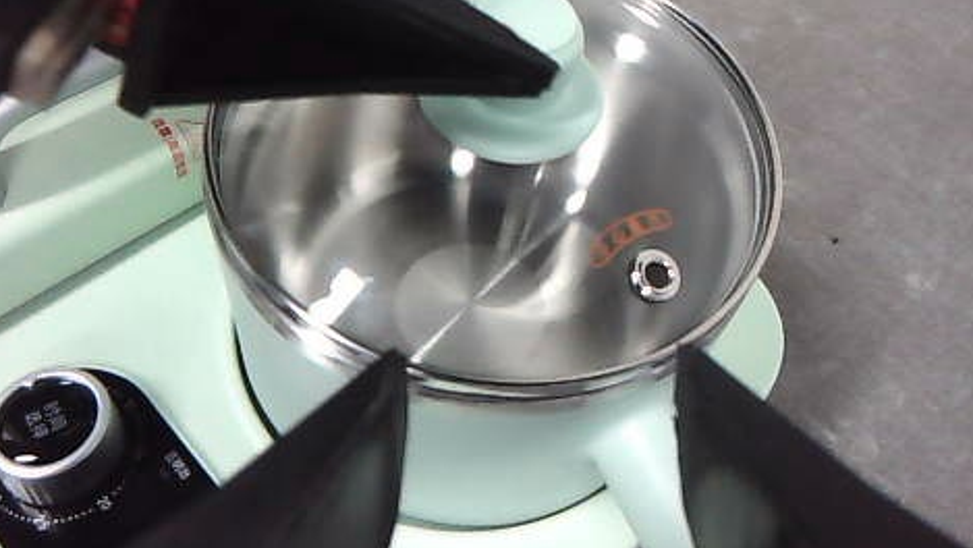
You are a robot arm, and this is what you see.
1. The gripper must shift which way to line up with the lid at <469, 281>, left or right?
Left.
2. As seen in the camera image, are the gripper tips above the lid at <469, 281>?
No.
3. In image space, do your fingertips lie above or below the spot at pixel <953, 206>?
Below.
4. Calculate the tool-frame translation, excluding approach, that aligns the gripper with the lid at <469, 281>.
Left: 0.024 metres, then down: 0.080 metres.
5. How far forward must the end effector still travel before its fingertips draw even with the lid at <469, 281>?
0.171 metres.
